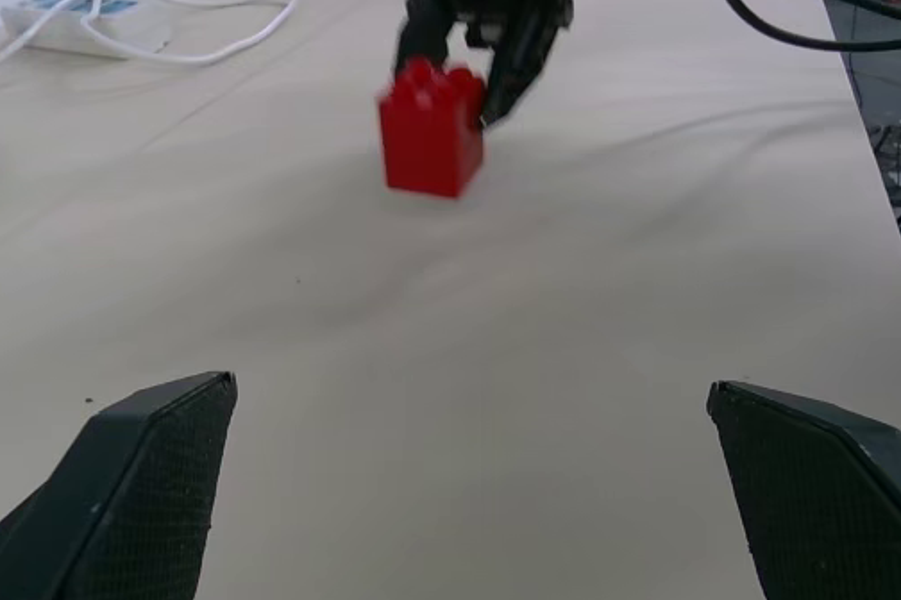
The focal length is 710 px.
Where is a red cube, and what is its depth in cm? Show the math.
Position in the image: (431, 125)
Endpoints: (430, 65), (430, 195)
Span in pixels = 195 - 65 = 130 px
Physical span ~ 6.1 cm
Depth = focal length * physical span / span in pixels = 710 * 6.1 / 130 = 33.3 cm
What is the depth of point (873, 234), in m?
0.289
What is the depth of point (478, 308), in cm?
27.5
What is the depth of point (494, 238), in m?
0.314
